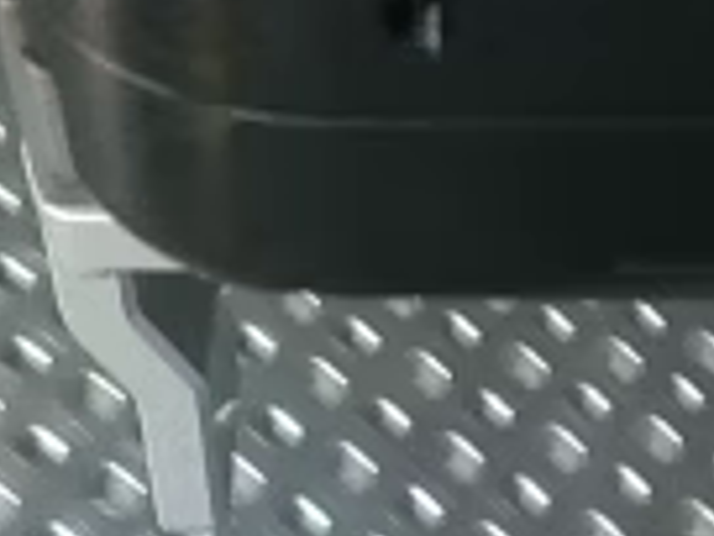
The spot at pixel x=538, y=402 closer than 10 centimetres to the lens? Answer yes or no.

no

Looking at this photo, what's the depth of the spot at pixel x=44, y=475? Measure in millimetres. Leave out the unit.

254

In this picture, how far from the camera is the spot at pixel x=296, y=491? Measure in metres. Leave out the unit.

0.262

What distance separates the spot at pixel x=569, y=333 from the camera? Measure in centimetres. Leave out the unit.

30.3

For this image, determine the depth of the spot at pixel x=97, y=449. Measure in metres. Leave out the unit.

0.260

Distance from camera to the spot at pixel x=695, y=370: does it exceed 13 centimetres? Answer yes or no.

yes

